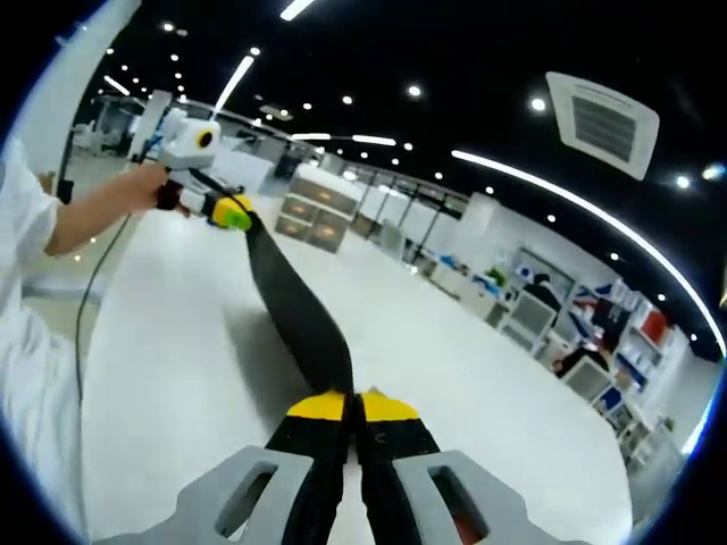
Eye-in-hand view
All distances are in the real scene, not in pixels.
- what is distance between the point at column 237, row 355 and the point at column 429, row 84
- About 3.441 m
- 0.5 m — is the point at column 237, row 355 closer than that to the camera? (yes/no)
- Yes
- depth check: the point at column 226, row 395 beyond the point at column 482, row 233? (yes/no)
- No
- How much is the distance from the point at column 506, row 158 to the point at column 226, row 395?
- About 4.326 m
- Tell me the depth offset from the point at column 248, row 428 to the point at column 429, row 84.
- About 2.052 m
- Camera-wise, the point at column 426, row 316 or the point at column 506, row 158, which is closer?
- The point at column 426, row 316
